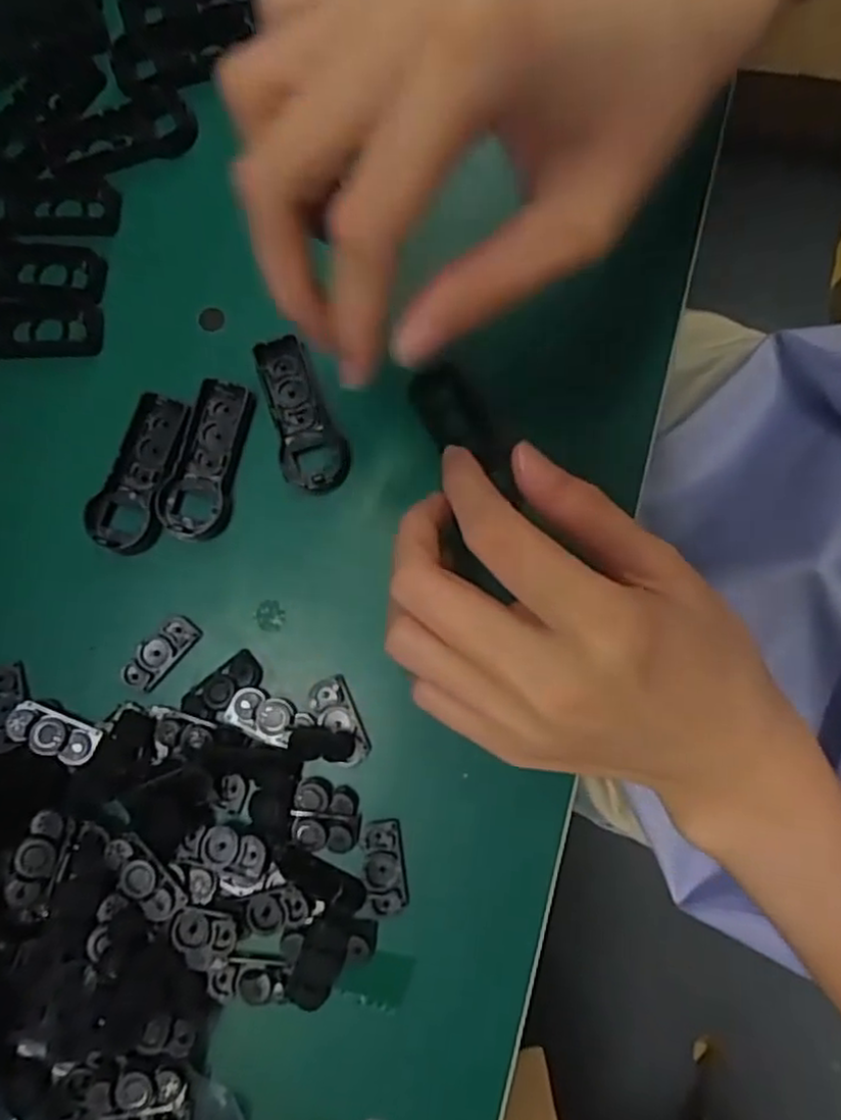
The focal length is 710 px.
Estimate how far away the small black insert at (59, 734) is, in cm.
22.7
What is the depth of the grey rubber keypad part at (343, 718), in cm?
23.2
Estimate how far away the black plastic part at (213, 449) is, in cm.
24.5
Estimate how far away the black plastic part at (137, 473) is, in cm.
24.2
